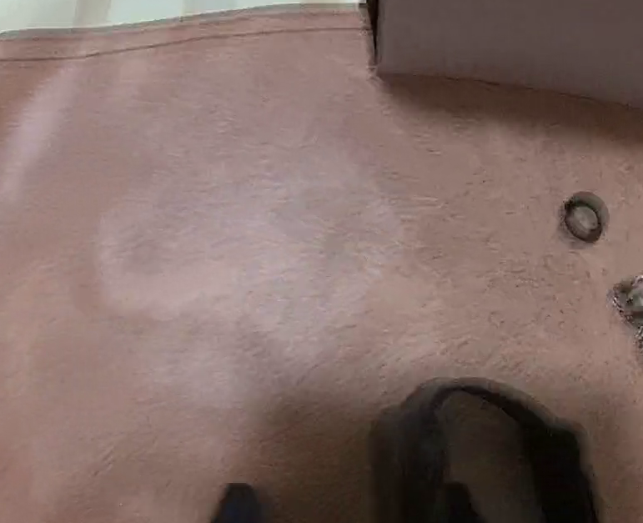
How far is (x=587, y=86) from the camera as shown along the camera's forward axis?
0.130m

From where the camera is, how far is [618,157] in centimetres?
12.4

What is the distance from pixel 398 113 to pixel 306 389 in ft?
0.244

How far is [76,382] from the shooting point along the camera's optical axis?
0.385 feet

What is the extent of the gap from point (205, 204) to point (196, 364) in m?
0.040

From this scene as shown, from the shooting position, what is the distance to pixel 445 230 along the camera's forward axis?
0.121 m

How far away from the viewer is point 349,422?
0.111 meters

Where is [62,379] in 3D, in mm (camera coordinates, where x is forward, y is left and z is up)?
(118, 68, -28)

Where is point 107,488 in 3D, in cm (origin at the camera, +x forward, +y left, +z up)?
(11.1, 5.5, -5.4)

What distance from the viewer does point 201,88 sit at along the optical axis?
0.136 meters

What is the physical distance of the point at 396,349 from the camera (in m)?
0.115

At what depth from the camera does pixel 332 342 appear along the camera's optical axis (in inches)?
4.58

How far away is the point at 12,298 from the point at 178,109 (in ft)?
0.226

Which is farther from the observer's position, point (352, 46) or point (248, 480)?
point (352, 46)

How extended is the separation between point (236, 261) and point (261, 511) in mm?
59

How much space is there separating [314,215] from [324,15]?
6.5 cm

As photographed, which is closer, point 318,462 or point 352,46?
point 318,462

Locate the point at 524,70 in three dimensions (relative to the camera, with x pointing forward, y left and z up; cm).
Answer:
(13.2, -5.6, 5.7)

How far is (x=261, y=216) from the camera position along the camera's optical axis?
0.410ft

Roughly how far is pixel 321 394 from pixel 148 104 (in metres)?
0.093
